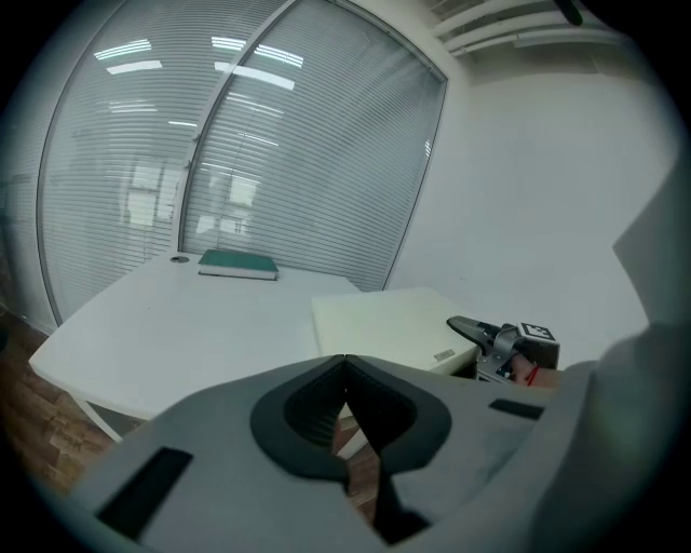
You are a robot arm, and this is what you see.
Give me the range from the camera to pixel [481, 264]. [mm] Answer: The depth is 741 mm.
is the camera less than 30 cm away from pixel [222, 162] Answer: No
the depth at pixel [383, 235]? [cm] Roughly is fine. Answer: Roughly 88 cm.
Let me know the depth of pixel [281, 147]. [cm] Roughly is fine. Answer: 52 cm from the camera.
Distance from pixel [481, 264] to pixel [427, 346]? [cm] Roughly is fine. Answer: About 82 cm.
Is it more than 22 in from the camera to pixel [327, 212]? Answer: Yes
